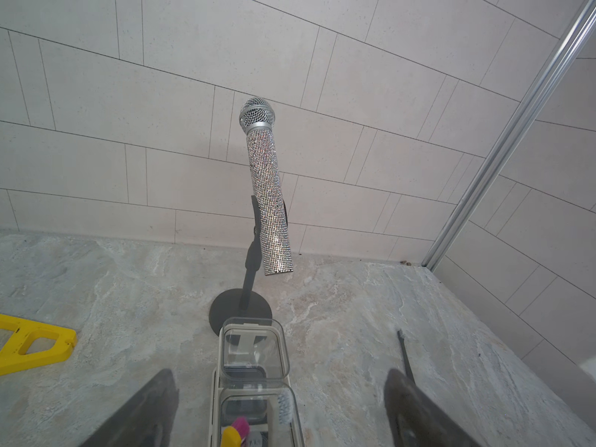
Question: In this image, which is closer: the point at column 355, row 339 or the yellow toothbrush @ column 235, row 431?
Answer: yellow toothbrush @ column 235, row 431

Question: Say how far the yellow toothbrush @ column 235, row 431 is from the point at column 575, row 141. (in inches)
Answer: 31.5

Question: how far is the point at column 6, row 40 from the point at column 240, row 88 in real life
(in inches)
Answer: 13.7

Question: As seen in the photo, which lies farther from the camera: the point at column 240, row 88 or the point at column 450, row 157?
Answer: point at column 450, row 157

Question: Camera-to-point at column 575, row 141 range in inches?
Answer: 22.7

